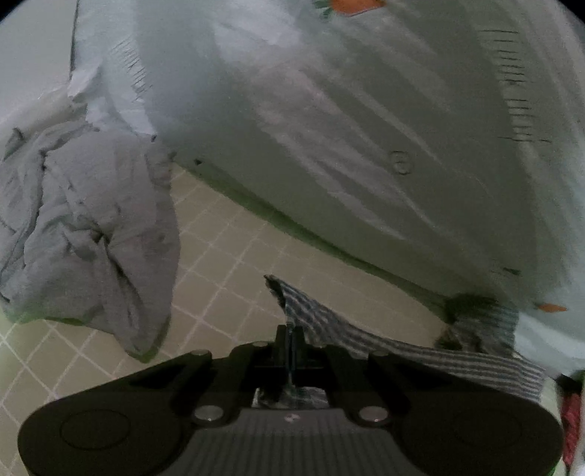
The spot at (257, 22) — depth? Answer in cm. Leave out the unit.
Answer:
22.6
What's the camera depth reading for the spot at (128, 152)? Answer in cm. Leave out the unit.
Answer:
31.9
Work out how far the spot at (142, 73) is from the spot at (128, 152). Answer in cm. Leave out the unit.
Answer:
12.9
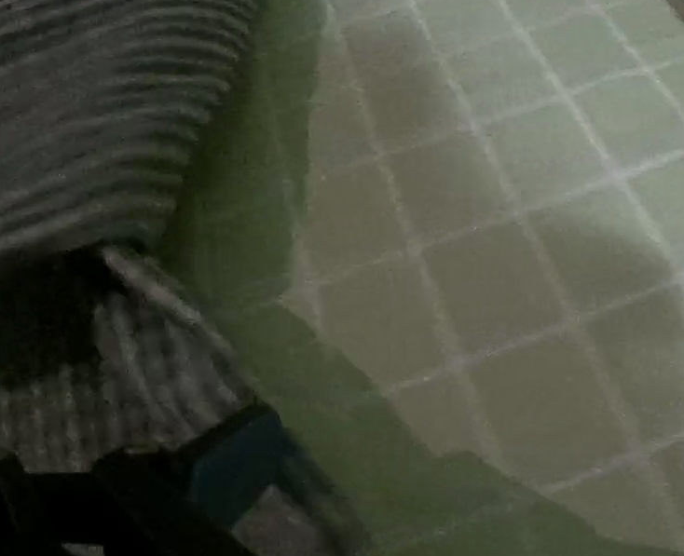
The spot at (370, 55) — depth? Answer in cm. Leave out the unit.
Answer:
30.3
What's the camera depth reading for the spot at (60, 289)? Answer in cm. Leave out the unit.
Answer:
27.2
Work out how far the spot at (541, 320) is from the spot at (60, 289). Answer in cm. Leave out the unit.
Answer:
19.1
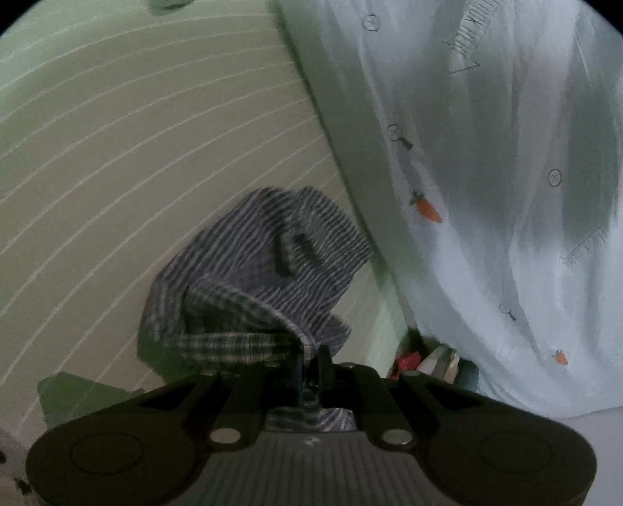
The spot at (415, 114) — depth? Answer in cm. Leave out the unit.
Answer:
36.7
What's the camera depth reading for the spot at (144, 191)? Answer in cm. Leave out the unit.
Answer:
25.4
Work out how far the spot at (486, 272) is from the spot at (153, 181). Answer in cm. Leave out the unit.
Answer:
55.1
